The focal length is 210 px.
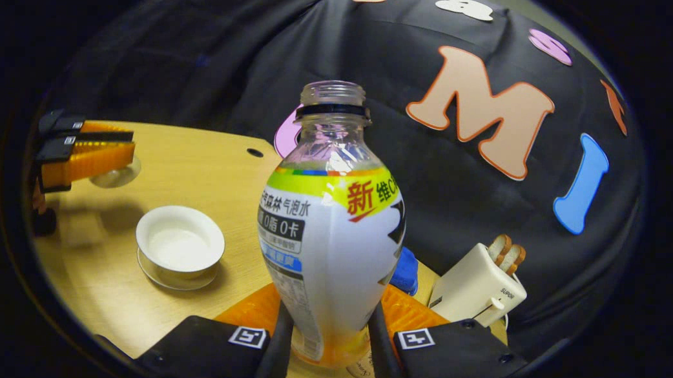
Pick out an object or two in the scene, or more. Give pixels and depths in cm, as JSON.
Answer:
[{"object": "toaster", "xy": [477, 289], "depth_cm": 24.3}]

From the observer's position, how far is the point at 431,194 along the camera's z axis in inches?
20.36

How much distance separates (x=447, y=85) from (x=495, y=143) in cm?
22.2

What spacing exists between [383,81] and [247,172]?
49.4 cm

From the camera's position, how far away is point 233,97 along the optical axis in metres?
0.713

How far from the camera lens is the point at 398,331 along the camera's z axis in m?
0.066

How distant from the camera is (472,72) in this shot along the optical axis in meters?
0.406

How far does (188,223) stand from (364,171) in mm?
201

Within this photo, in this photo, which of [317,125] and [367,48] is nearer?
[317,125]

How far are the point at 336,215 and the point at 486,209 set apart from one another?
1.780 feet

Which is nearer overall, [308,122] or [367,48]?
[308,122]

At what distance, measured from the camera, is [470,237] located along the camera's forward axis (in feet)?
1.508

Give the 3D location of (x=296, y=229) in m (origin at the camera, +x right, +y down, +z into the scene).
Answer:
(-0.012, 0.014, 0.061)

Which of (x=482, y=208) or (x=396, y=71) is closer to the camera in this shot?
(x=482, y=208)

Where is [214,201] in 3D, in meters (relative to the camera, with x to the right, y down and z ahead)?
(-0.207, 0.024, 0.310)

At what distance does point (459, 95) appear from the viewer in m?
0.440

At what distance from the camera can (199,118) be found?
2.141 ft

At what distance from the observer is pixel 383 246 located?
0.217 ft
